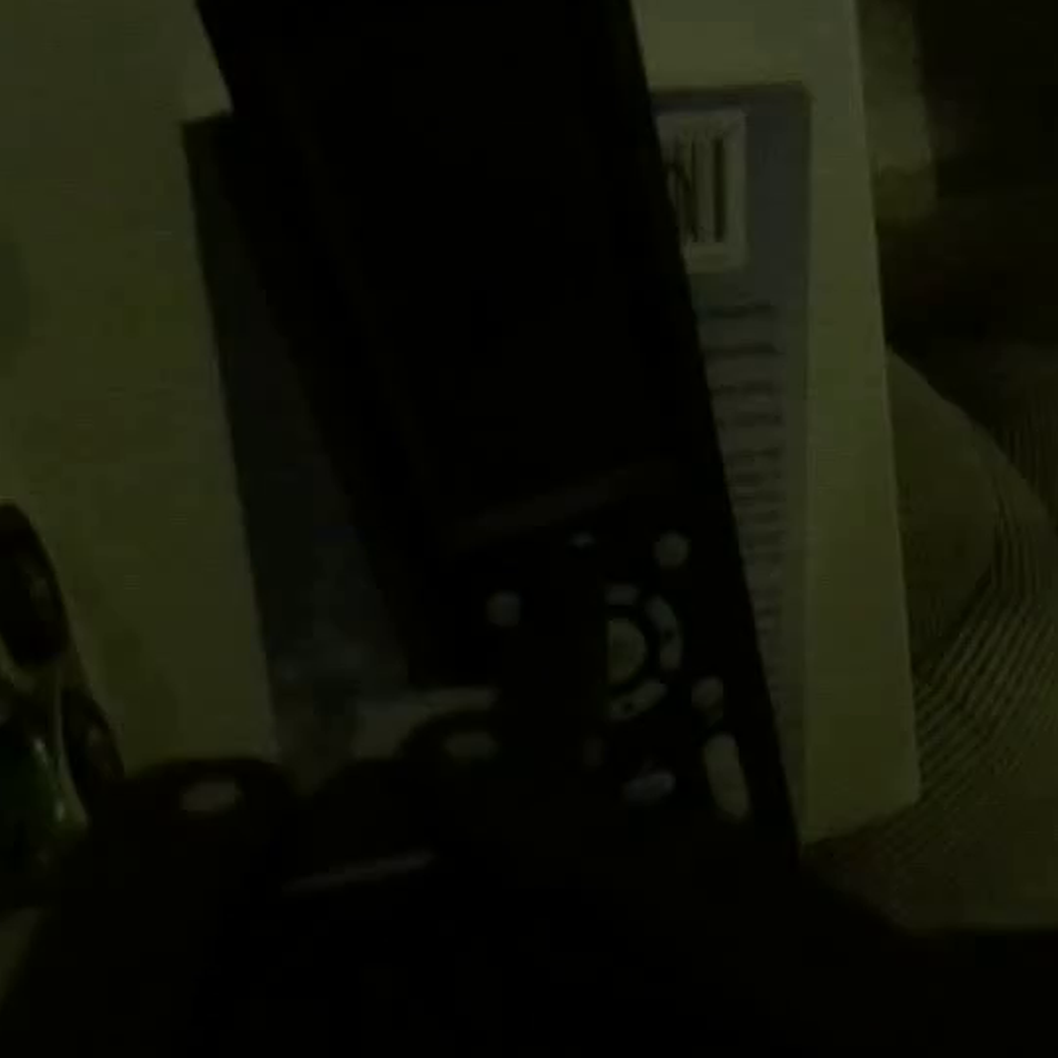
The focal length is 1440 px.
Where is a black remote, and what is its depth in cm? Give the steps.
Location: (448, 196)
Endpoints: (321, 427), (700, 351)
Apparent span = √((700 - 321)² + (427 - 351)²) = 387 px
Physical span ≈ 6.2 cm
Distance = focal length · physical span / apparent span = 1440 · 6.2 / 387 = 23.1 cm
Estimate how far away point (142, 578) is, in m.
0.281
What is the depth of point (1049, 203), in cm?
95.2
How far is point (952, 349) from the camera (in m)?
0.771
